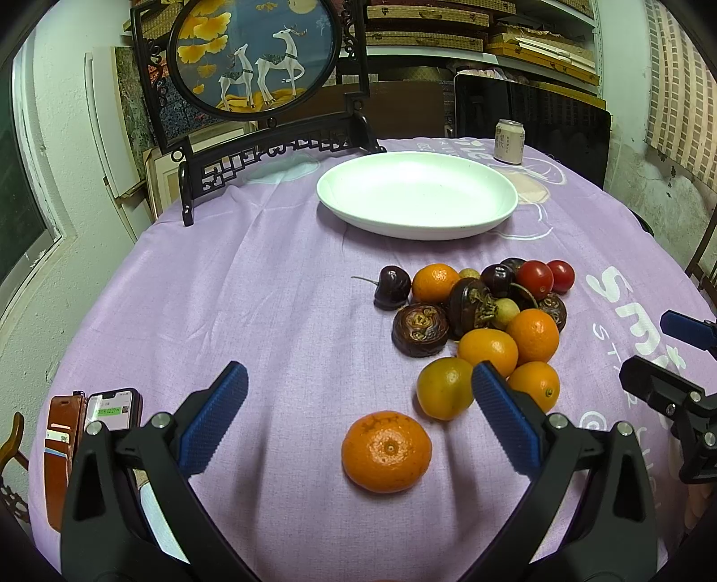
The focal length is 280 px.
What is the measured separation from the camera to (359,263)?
0.865 ft

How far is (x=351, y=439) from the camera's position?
11.9 centimetres

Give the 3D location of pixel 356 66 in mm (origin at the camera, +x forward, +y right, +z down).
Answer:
(416, -3, -425)

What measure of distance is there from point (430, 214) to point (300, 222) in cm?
15.9

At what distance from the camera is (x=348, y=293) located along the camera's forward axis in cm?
23.4

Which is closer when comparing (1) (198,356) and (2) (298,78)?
(1) (198,356)

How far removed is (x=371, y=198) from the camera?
0.356 metres

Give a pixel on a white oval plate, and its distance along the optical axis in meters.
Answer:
[417,193], 0.359 meters

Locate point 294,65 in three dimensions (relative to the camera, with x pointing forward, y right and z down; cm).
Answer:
(36.4, -11.4, -38.7)

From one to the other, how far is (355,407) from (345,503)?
0.062 m

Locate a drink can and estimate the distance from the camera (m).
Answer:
(509, 141), 0.446 m

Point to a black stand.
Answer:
[256, 58]

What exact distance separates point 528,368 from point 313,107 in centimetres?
122.6

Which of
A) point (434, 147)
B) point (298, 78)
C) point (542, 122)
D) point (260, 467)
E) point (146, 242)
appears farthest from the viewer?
point (542, 122)

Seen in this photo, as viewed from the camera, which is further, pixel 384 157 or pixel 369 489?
pixel 384 157

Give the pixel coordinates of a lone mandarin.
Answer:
(386, 451)

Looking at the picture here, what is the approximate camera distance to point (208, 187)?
438mm

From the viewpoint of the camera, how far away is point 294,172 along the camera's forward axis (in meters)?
0.493

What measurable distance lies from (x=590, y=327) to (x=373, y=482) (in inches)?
8.53

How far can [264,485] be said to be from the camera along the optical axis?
4.77 inches

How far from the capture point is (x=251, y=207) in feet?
1.257
